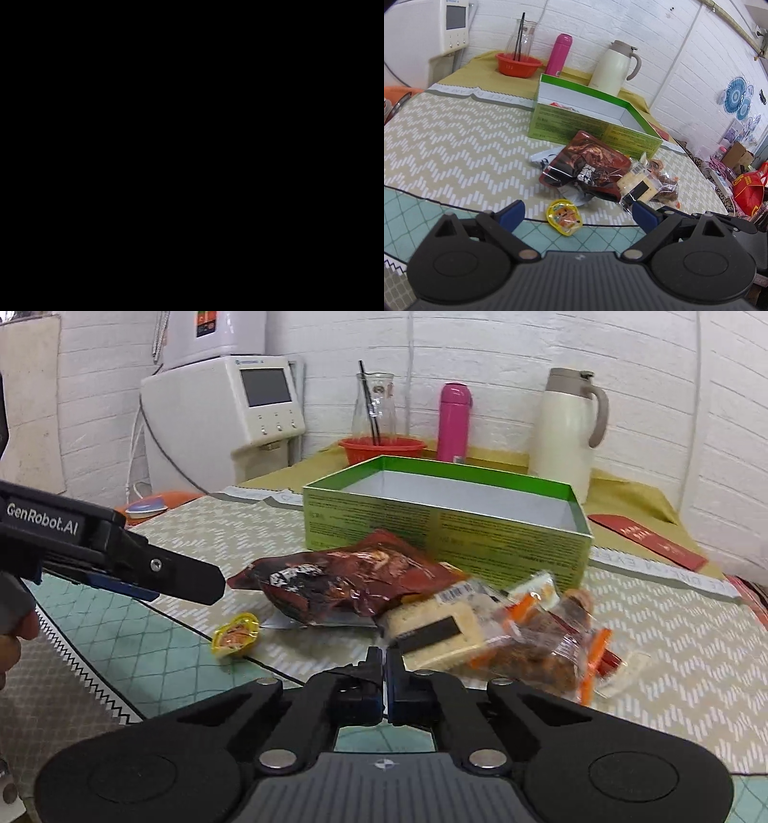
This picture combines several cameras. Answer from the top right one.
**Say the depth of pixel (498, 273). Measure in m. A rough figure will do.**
0.05

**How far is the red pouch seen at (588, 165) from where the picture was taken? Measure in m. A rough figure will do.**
0.25

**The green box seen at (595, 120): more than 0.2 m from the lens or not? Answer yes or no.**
yes

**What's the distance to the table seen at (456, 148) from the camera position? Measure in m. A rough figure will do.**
0.22

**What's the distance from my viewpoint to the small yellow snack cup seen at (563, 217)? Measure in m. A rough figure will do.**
0.20

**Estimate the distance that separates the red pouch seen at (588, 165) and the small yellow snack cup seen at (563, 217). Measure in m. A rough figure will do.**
0.08

